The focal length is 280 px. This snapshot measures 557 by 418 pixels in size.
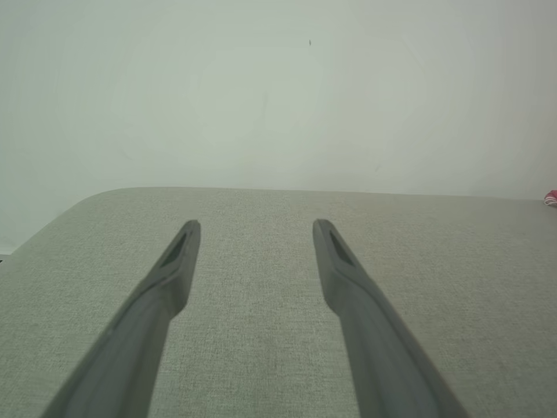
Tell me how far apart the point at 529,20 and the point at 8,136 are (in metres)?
1.130

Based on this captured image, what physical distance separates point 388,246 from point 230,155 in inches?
16.52

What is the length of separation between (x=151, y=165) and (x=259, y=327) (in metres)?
0.533

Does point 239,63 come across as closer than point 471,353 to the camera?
No

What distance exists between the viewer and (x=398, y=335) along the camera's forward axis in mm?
66

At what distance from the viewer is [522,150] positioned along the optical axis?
2.255ft

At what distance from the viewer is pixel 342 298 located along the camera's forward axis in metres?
0.082

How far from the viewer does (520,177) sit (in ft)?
2.351

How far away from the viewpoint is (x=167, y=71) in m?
0.563

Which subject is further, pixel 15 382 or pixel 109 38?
pixel 109 38

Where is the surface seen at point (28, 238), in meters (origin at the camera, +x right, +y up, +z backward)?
(-0.684, -0.079, -0.695)

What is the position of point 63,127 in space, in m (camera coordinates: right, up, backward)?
(-0.480, 0.185, -0.589)

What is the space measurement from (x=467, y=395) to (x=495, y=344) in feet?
0.202

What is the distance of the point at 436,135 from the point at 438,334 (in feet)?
1.773

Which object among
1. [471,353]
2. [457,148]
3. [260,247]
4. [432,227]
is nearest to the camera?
[471,353]

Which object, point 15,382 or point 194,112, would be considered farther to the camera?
point 194,112

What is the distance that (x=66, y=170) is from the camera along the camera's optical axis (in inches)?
24.78

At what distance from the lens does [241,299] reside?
0.851 feet

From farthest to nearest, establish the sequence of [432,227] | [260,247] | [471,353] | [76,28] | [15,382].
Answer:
[76,28], [432,227], [260,247], [471,353], [15,382]

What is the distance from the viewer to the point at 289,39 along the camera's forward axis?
557 millimetres

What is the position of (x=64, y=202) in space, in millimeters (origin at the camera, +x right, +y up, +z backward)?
(-543, 18, -663)

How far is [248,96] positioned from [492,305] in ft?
1.742

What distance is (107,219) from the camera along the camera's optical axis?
1.270 ft
